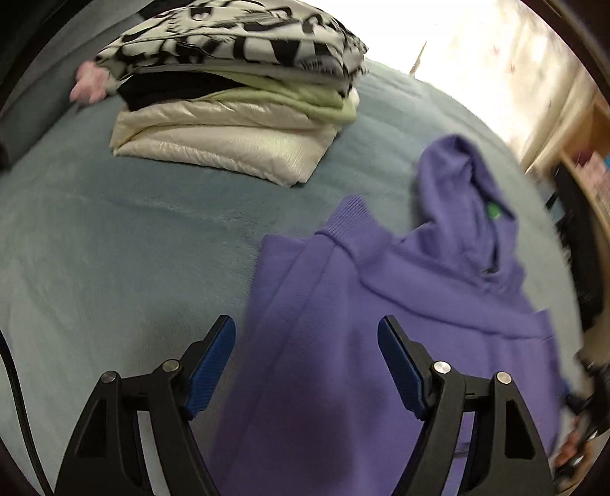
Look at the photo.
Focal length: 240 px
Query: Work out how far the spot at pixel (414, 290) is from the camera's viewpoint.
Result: 18.2 cm
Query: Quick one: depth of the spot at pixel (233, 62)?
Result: 14.8 cm
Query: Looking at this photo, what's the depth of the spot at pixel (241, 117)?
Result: 19.5 cm
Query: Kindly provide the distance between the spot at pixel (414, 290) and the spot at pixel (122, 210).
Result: 27.1 cm
